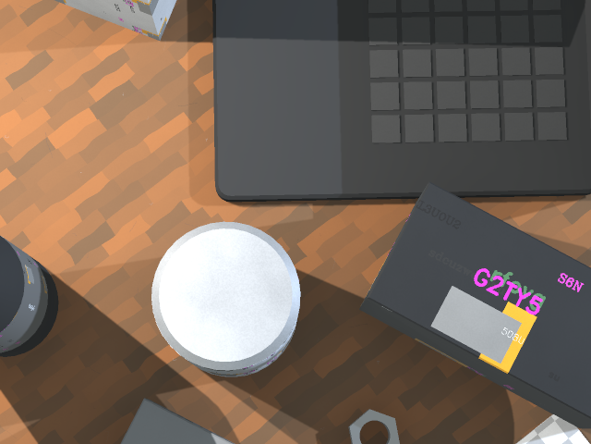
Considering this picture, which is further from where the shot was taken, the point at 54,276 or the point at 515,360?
the point at 54,276

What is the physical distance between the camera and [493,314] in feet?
2.51

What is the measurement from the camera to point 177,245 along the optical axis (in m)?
0.74

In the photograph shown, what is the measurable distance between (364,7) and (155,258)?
0.19 metres

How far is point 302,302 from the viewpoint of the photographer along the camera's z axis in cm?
84.2

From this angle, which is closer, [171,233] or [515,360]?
[515,360]

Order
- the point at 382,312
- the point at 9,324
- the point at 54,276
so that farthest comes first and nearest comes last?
the point at 54,276, the point at 382,312, the point at 9,324

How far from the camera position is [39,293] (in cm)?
77.2

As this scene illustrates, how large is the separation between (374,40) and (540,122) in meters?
0.11

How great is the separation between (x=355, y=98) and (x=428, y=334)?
15.0 cm

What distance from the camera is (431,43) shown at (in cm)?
85.2

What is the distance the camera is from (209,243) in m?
0.73

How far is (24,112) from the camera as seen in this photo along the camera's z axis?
2.805 ft

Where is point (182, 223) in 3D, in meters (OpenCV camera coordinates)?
(-0.065, 0.001, 0.848)

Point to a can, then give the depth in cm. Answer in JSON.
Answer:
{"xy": [226, 299], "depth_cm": 73.2}

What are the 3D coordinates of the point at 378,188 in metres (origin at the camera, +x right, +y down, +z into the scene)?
(0.047, -0.019, 0.840)

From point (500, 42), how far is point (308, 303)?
0.612 feet

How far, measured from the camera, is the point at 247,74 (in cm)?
84.8
